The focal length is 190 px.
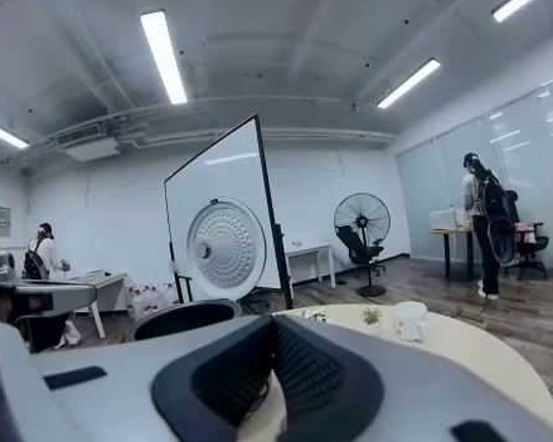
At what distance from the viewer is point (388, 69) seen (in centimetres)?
243.9

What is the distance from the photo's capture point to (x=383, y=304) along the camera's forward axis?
79.73 inches

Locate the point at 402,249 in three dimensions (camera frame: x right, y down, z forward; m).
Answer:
(2.849, 0.648, 3.819)

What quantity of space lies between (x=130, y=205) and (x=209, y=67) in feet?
8.635

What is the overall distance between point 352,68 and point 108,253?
5422 mm

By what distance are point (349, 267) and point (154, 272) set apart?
11.742 feet

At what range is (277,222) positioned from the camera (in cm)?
336.7

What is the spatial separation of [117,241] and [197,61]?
316.5 centimetres

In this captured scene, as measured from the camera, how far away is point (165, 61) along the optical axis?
4.321 ft

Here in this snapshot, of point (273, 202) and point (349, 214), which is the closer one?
point (349, 214)

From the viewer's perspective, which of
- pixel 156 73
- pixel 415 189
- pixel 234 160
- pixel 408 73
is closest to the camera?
pixel 234 160

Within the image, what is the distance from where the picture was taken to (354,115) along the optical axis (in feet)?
12.093

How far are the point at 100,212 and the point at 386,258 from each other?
18.703 ft

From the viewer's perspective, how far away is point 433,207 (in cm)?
308.0

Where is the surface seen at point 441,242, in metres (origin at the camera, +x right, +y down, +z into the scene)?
(3.177, 0.401, 2.973)

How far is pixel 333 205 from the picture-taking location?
11.855ft

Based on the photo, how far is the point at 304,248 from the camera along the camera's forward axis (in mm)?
3046

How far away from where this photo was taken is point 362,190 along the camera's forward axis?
377.3 centimetres

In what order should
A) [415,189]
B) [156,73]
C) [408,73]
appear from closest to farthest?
1. [156,73]
2. [408,73]
3. [415,189]

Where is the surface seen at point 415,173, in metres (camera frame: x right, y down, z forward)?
(2.892, -1.010, 3.409)

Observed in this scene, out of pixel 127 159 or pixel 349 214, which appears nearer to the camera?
pixel 349 214

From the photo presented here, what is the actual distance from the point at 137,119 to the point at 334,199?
3782 mm

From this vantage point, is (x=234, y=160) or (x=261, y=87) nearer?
(x=234, y=160)
